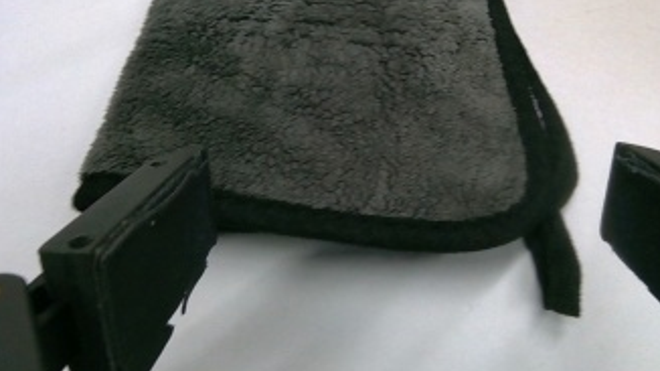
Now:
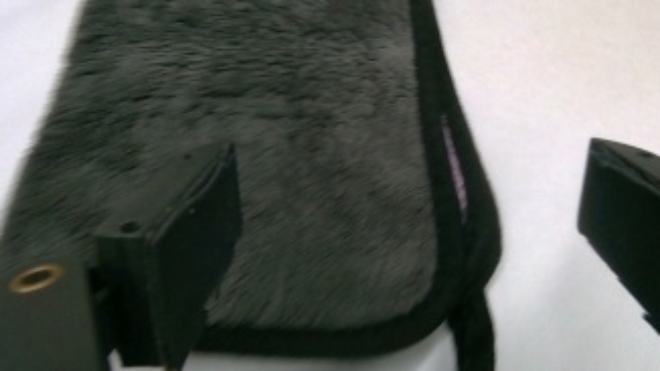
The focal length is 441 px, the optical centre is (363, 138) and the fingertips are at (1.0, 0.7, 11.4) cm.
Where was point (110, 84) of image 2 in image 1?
[210, 3]
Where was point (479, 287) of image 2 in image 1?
[558, 207]
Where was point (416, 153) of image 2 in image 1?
[499, 85]
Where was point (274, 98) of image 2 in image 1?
[365, 29]
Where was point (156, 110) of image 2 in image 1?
[254, 30]
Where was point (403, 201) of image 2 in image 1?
[492, 121]
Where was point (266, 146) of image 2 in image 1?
[361, 67]
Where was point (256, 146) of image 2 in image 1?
[350, 67]
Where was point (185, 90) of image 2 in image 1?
[280, 16]
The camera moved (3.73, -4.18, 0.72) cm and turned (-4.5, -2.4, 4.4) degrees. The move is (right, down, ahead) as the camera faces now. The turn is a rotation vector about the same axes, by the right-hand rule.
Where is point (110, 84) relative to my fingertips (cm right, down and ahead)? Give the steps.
Same point in image 1: (210, 3)
Lens distortion: small
Corrected for the turn = (210, 3) rotated by (4.5, 2.4, -4.4) degrees = (215, -22)
Shift in y = -22 - 84 = -106 px
Pixels from centre = -22 - 138 = -160 px
Depth = (focal length * move down - pixels from centre * move ahead) / shift = (441 * (-4.18) - (-160) * 0.72) / (-106) = (-1843.38 - (-115.2)) / (-106) = -1728.18 / (-106) = 16.3 cm
Right of the camera = (x - centre x) * depth / focal length = (110 - 363) * 16.3 / 441 = -9.4 cm
Down from the camera = (y - centre y) * depth / focal length = (84 - 138) * 16.3 / 441 = -2.0 cm
From the fingertips = (right, down, depth) - fingertips = (-9.4, -2.0, 16.3) - (1.0, 0.7, 11.4) = (-10.4, -2.7, 4.9) cm
Would closing now pinch that exact spot? no
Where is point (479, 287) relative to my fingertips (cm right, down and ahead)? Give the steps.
Same point in image 1: (558, 207)
Lens distortion: small
Corrected for the turn = (558, 207) rotated by (4.5, 2.4, -4.4) degrees = (582, 157)
Shift in y = 157 - 287 = -130 px
Pixels from centre = 157 - 138 = 19 px
Depth = (focal length * move down - pixels from centre * move ahead) / shift = (441 * (-4.18) - 19 * 0.72) / (-130) = (-1843.38 - 13.68) / (-130) = -1857.06 / (-130) = 14.3 cm
Right of the camera = (x - centre x) * depth / focal length = (479 - 363) * 14.3 / 441 = 3.8 cm
Down from the camera = (y - centre y) * depth / focal length = (287 - 138) * 14.3 / 441 = 4.8 cm
From the fingertips = (right, down, depth) - fingertips = (3.8, 4.8, 14.3) - (1.0, 0.7, 11.4) = (2.8, 4.1, 2.9) cm
Would closing now pinch that exact spot? no
